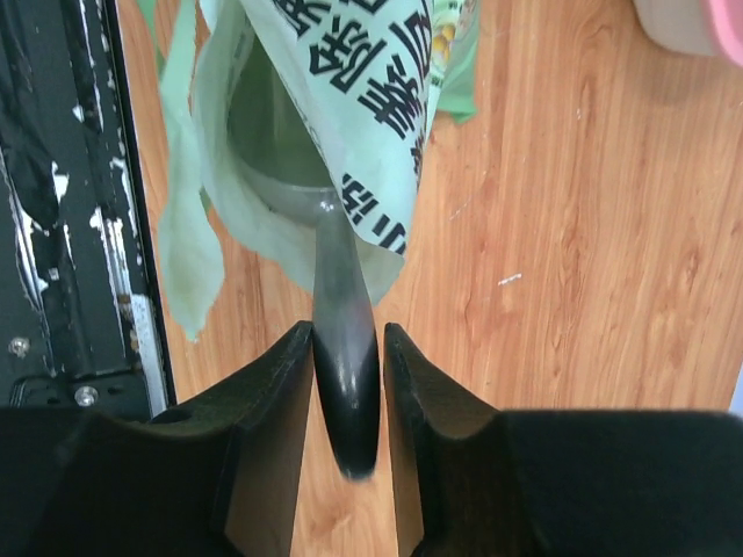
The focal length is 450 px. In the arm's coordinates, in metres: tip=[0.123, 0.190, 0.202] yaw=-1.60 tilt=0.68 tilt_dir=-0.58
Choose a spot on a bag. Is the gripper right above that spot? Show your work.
Bag: pixel (356, 69)
Spot straight below the gripper: (348, 335)
Gap right in the picture ≈ 0.015 m
Gap up in the picture ≈ 0.085 m
Picture right, in the arm's axes = (cos(yaw), sin(yaw)) = (cos(-1.60), sin(-1.60)) = (-0.029, -1.000)
Picture up, in the arm's axes = (-sin(yaw), cos(yaw)) = (1.000, -0.029)
Move = gap right × picture right + gap up × picture up = 0.015 × (-0.029, -1.000) + 0.085 × (1.000, -0.029) = (0.085, -0.017) m
New position = tip + move = (0.123, 0.190) + (0.085, -0.017) = (0.208, 0.173) m
Length of the move = √(0.085² + (-0.017)²) = 0.087 m
Lined up (within 0.02 m)? 0.087 ≥ 0.02, so no
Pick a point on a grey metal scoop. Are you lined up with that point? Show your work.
Grey metal scoop: pixel (269, 136)
Spot straight below the gripper: (348, 335)
Gap right in the picture ≈ -0.011 m
Gap up in the picture ≈ 0.064 m
Picture right, in the arm's axes = (cos(yaw), sin(yaw)) = (cos(-1.60), sin(-1.60)) = (-0.029, -1.000)
Picture up, in the arm's axes = (-sin(yaw), cos(yaw)) = (1.000, -0.029)
Move = gap right × picture right + gap up × picture up = -0.011 × (-0.029, -1.000) + 0.064 × (1.000, -0.029) = (0.064, 0.009) m
New position = tip + move = (0.123, 0.190) + (0.064, 0.009) = (0.187, 0.199) m
Length of the move = √(0.064² + 0.009²) = 0.065 m
Lined up (within 0.02 m)? 0.065 ≥ 0.02, so no
